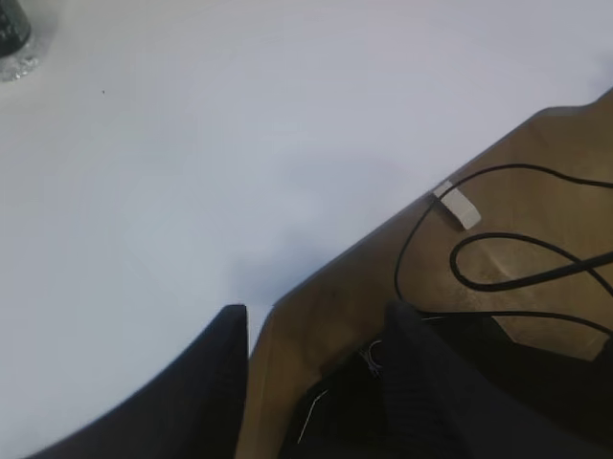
[INFO] nearer to lens (the point at (477, 107) / the point at (591, 345)): point at (477, 107)
[INFO] distance the point at (477, 107) to the point at (17, 140) (cm): 39
[INFO] the point at (404, 199) camera distance (cm): 39
[INFO] the point at (411, 99) camera depth (cm): 43
[INFO] the point at (17, 140) camera range (cm): 37
[INFO] measured distance the point at (203, 156) to the point at (404, 199) (cm): 17
